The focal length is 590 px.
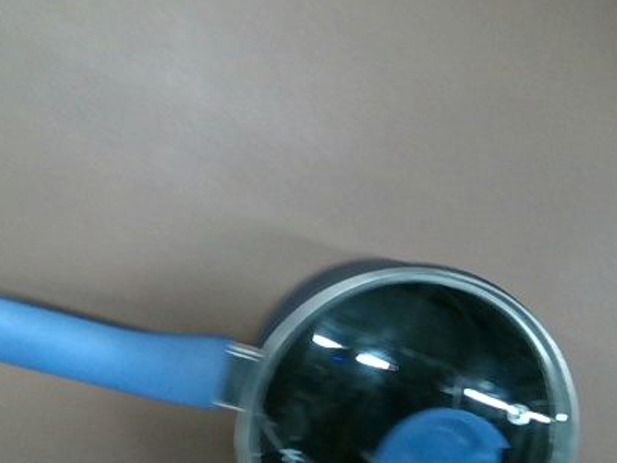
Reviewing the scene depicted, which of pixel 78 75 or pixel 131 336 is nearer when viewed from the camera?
pixel 131 336

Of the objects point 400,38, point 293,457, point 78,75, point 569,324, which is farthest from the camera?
point 569,324

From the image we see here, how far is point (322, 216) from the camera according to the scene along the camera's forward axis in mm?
375

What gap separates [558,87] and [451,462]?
244mm

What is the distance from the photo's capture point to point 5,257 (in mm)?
349

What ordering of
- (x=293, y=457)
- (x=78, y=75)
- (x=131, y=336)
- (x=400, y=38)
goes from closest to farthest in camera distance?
(x=131, y=336) < (x=293, y=457) < (x=78, y=75) < (x=400, y=38)

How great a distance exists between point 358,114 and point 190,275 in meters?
0.145

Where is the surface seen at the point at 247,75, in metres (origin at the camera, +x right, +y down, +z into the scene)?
(-0.038, -0.096, 0.363)

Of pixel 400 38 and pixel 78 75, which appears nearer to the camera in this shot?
pixel 78 75

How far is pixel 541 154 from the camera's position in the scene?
0.393 metres

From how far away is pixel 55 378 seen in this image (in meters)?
0.357

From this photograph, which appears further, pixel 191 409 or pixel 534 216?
pixel 534 216

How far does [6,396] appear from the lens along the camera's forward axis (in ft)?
1.158

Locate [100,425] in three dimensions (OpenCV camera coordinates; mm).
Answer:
(-134, 125, 363)

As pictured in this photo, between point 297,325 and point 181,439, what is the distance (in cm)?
13.6

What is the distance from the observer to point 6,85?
0.343 metres

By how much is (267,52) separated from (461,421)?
0.779 ft

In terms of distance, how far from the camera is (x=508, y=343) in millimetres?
327

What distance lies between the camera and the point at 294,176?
0.371m

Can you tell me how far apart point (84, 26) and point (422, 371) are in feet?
0.923

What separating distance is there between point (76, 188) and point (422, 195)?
0.712 feet

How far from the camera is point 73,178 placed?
0.352 metres

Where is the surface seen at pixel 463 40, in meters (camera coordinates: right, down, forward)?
(0.095, -0.118, 0.381)
